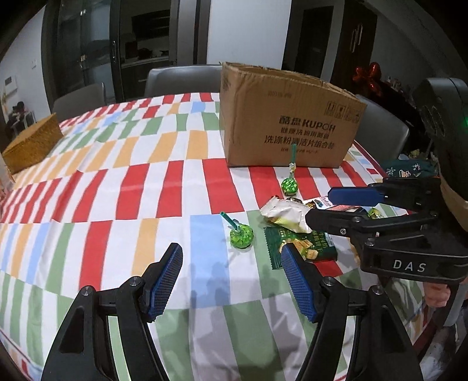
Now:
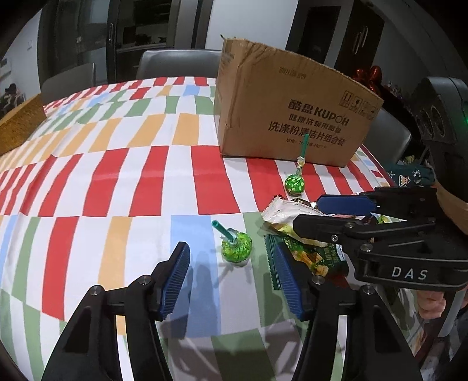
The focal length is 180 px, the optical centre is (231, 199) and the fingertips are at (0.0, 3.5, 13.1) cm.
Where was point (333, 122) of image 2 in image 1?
[321, 130]
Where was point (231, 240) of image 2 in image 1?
[236, 228]
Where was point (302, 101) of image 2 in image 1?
[291, 116]
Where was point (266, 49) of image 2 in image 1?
[255, 77]
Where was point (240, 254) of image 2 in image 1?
[244, 240]
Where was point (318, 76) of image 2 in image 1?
[301, 94]
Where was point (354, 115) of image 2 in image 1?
[339, 121]
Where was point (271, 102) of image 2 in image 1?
[264, 120]
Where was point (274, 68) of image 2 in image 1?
[263, 92]
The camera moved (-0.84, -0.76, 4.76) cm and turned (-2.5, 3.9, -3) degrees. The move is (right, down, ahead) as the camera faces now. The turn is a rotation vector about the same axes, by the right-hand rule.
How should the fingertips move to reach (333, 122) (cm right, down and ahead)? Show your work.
In image 1: (321, 130)
Lens distortion: too large to triangulate
Estimated depth ≈ 19.9 cm
Right of the camera ≈ 13.8 cm
Down from the camera ≈ -10.4 cm
From the fingertips = (right, down, depth) − fingertips = (13.8, -10.4, 19.9) − (0.0, 3.5, 13.1) = (13.8, -13.9, 6.8) cm
Is that point where the fingertips would close? no
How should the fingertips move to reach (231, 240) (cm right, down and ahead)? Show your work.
In image 1: (236, 228)
Lens distortion: small
Corrected for the turn = (236, 228) rotated by (2.5, -3.9, 3) degrees = (222, 220)
Parallax in y = 220 − 240 = -20 px
Pixels from centre = 220 − 199 = 21 px
Depth = (focal length × move down − pixels from centre × move ahead) / parallax = (180 × (-0.76) − 21 × 4.76) / (-20) = (-136.8 − 99.96) / (-20) = -236.76 / (-20) = 11.8 cm
Right of the camera = (x − centre x) × depth / focal length = (231 − 231) × 11.8 / 180 = 0.0 cm
Down from the camera = (y − centre y) × depth / focal length = (240 − 199) × 11.8 / 180 = 2.7 cm
From the fingertips = (right, down, depth) − fingertips = (0.0, 2.7, 11.8) − (0.0, 3.5, 13.1) = (0.0, -0.8, -1.3) cm
Is that point where the fingertips would close? maybe
